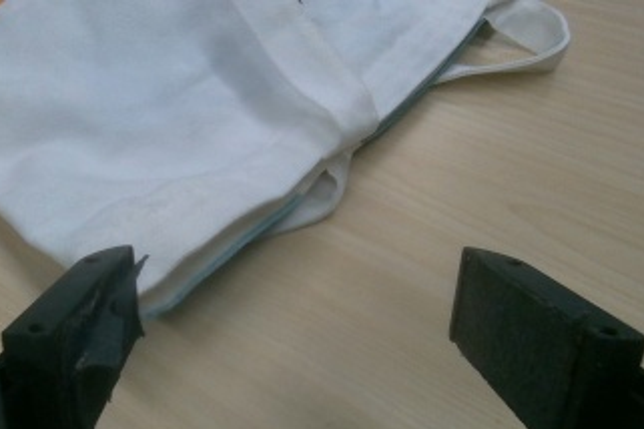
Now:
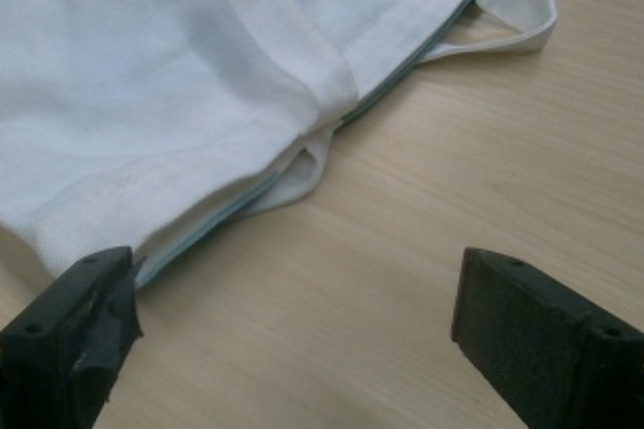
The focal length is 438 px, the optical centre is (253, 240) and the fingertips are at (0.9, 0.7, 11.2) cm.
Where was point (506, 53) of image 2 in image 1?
[520, 73]
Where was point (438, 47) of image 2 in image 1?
[452, 68]
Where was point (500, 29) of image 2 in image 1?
[513, 49]
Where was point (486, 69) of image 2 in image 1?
[501, 89]
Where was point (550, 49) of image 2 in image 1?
[564, 68]
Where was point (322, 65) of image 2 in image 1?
[343, 90]
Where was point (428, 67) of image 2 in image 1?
[443, 87]
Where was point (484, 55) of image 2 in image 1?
[498, 75]
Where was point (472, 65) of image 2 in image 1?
[487, 85]
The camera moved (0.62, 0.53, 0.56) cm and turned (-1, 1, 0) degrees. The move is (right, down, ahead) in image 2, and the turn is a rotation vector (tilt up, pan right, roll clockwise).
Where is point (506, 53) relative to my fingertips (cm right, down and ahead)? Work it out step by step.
Same point in image 1: (520, 73)
Lens distortion: small
Without the rotation = (520, 73) rotated by (1, -1, 0) degrees = (511, 66)
Disparity in y = 66 − 53 = 13 px
Pixels from centre = 66 − 240 = -174 px
Depth = (focal length × move down − pixels from centre × move ahead) ÷ disparity = (438 × 0.53 − (-174) × 0.56) ÷ 13 = (232.14 − (-97.44)) ÷ 13 = 329.58 ÷ 13 = 25.4 cm
Right of the camera ≈ 14.9 cm
Down from the camera ≈ -10.9 cm
From the fingertips = (right, down, depth) − fingertips = (14.9, -10.9, 25.4) − (0.9, 0.7, 11.2) = (14.0, -11.6, 14.2) cm
Would the fingertips close on that exact spot? no
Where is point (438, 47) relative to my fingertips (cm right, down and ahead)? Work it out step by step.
Same point in image 1: (452, 68)
Lens distortion: small, but the shift is too small to rely on once the turn is undone
Estimated depth ≈ 25.4 cm
Right of the camera = (x − centre x) × depth ÷ focal length = (438 − 253) × 25.4 ÷ 438 = 10.7 cm
Down from the camera = (y − centre y) × depth ÷ focal length = (47 − 240) × 25.4 ÷ 438 = -11.2 cm
From the fingertips = (right, down, depth) − fingertips = (10.7, -11.2, 25.4) − (0.9, 0.7, 11.2) = (9.8, -11.9, 14.2) cm
Would the fingertips close on that exact spot? no
